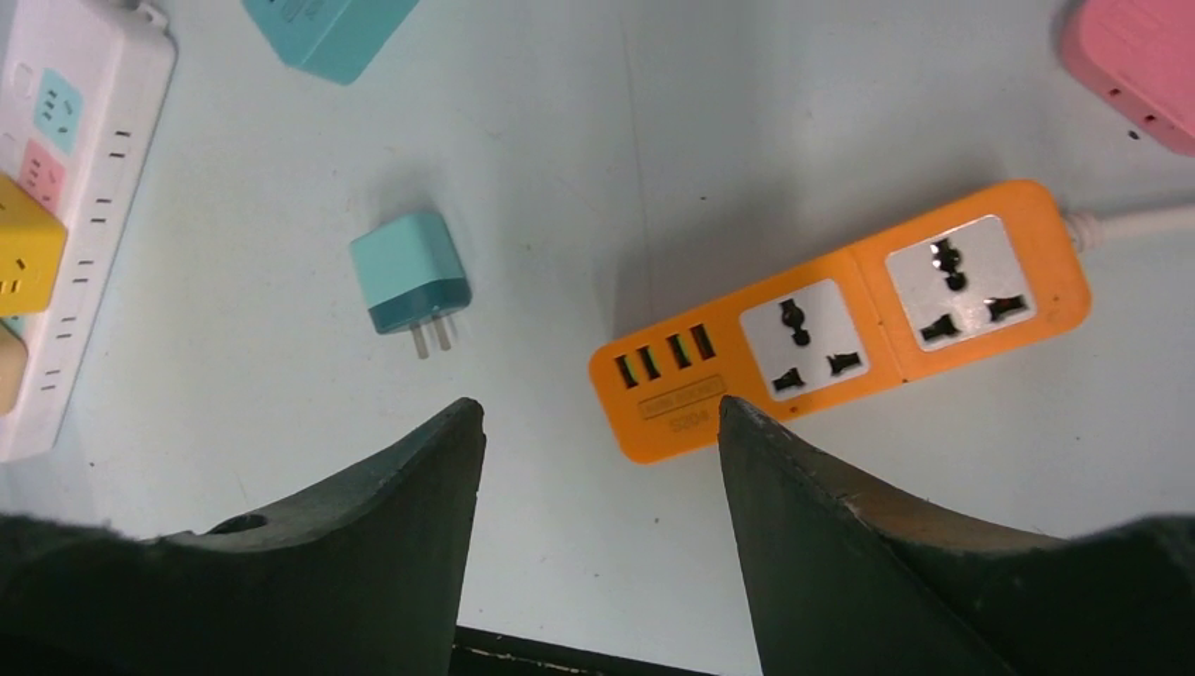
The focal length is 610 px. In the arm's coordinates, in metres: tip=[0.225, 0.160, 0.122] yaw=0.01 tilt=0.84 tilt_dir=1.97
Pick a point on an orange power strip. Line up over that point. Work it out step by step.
Orange power strip: pixel (956, 288)
Spot straight below the gripper: (682, 364)
Gap right in the image ≈ 0.085 m
Gap up in the image ≈ 0.029 m
Image right, in the arm's axes = (cos(yaw), sin(yaw)) = (cos(0.01), sin(0.01)) = (1.000, 0.010)
Image up, in the arm's axes = (-sin(yaw), cos(yaw)) = (-0.010, 1.000)
Move = gap right × image right + gap up × image up = 0.085 × (1.000, 0.010) + 0.029 × (-0.010, 1.000) = (0.085, 0.030) m
Target = tip + move = (0.225, 0.160) + (0.085, 0.030) = (0.310, 0.190) m
Length of the move = √(0.085² + 0.030²) = 0.090 m
Lined up before the move (within 0.02 m)? 0.090 ≥ 0.02, so no
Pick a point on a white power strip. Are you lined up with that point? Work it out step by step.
White power strip: pixel (89, 59)
Spot straight below the gripper: (682, 364)
Gap right in the image ≈ -0.309 m
Gap up in the image ≈ 0.138 m
Image right, in the arm's axes = (cos(yaw), sin(yaw)) = (cos(0.01), sin(0.01)) = (1.000, 0.010)
Image up, in the arm's axes = (-sin(yaw), cos(yaw)) = (-0.010, 1.000)
Move = gap right × image right + gap up × image up = -0.309 × (1.000, 0.010) + 0.138 × (-0.010, 1.000) = (-0.310, 0.135) m
Target = tip + move = (0.225, 0.160) + (-0.310, 0.135) = (-0.085, 0.295) m
Length of the move = √((-0.310)² + 0.135²) = 0.338 m
Lined up (within 0.02 m)? 0.338 ≥ 0.02, so no
